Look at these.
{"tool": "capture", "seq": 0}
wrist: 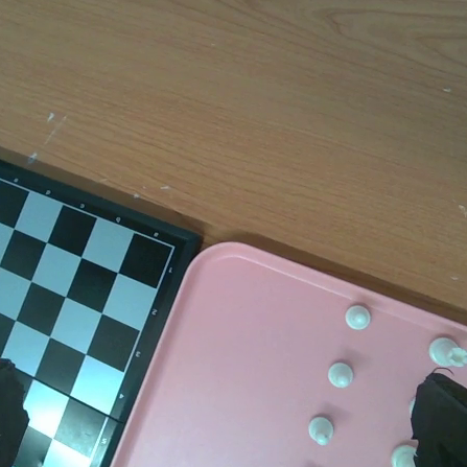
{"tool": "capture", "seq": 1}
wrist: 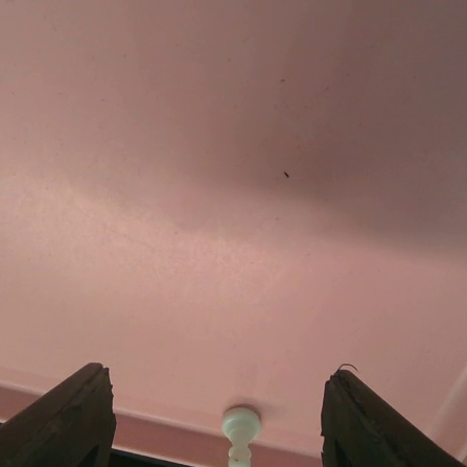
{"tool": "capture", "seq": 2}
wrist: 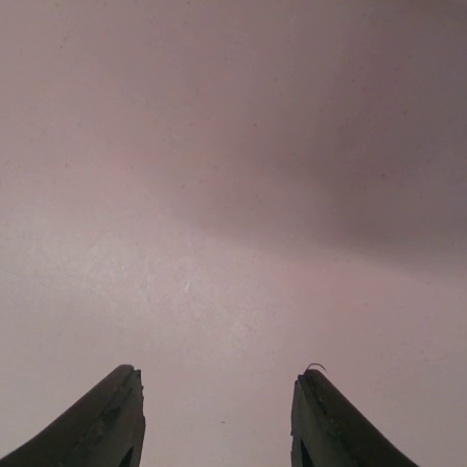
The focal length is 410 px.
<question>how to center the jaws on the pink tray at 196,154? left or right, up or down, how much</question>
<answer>Left by 8 mm / up by 44 mm.</answer>
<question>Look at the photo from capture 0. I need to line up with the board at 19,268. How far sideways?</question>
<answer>Left by 156 mm.</answer>
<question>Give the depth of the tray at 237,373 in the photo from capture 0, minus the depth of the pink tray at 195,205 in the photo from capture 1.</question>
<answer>156 mm.</answer>
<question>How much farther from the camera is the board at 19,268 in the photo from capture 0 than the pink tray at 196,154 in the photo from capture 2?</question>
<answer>193 mm.</answer>
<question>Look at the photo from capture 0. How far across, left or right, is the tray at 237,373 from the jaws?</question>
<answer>Right by 11 mm.</answer>
